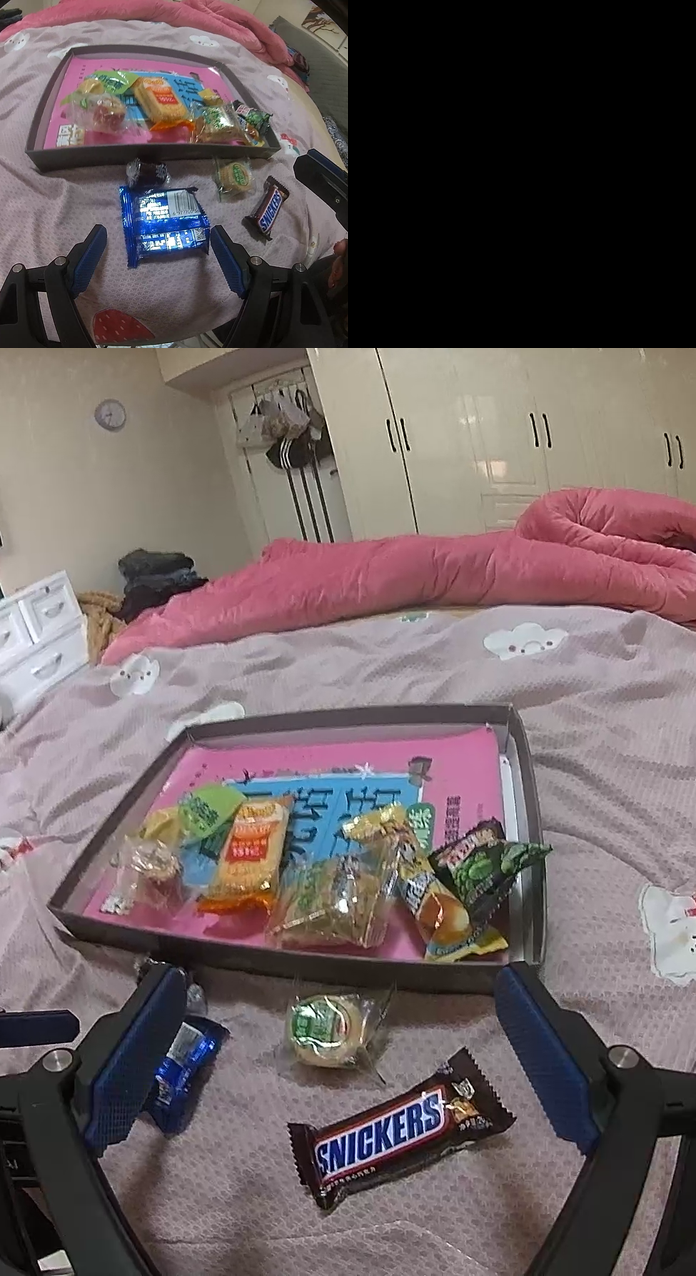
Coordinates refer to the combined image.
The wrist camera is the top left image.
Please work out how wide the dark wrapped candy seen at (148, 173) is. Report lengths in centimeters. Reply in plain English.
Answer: The estimated width of the dark wrapped candy seen at (148, 173) is 2.3 cm.
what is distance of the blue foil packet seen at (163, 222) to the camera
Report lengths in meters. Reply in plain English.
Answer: Along the camera's viewing axis, the blue foil packet seen at (163, 222) is 0.124 m out.
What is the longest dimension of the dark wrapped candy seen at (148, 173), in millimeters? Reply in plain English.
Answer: The longest visible dimension of the dark wrapped candy seen at (148, 173) is 37 mm.
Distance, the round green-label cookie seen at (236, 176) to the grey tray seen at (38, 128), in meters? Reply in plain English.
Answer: Taking depth into account, the round green-label cookie seen at (236, 176) and the grey tray seen at (38, 128) are 0.209 m apart.
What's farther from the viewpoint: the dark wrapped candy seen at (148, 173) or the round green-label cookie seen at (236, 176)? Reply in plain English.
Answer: Of the dark wrapped candy seen at (148, 173) and the round green-label cookie seen at (236, 176), the one farther from the camera is the round green-label cookie.
